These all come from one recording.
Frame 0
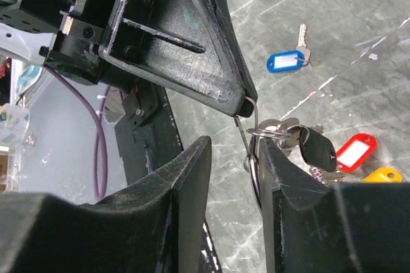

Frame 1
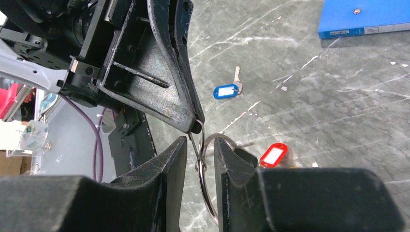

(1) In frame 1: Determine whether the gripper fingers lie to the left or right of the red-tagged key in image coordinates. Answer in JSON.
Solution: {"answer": "left"}
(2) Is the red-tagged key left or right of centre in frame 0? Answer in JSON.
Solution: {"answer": "right"}
